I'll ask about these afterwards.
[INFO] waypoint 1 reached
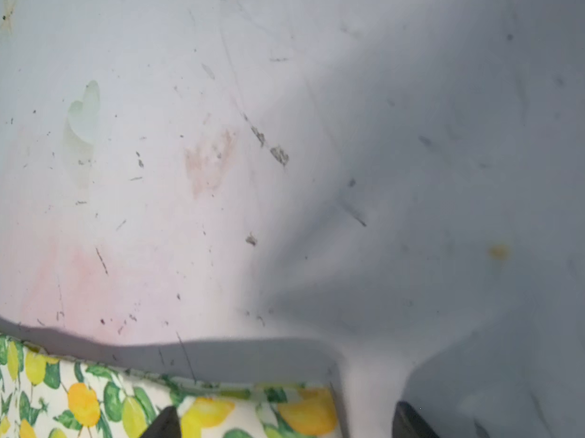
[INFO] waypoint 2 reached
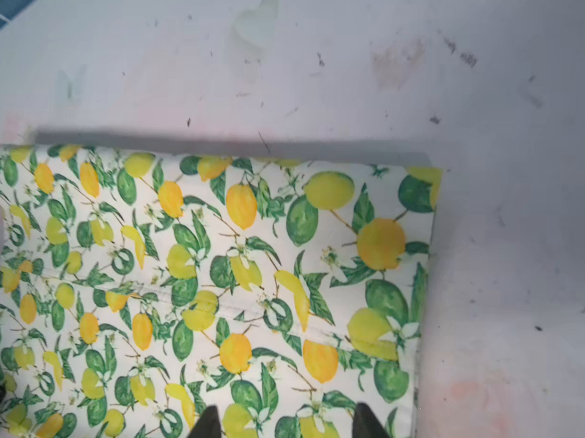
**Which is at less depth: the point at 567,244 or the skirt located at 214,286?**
The point at 567,244

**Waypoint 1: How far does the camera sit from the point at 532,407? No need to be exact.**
8 cm

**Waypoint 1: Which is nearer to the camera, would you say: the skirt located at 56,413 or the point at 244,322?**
The point at 244,322

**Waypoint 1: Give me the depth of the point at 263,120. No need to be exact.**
13 cm

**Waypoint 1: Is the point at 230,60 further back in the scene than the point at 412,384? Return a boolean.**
True

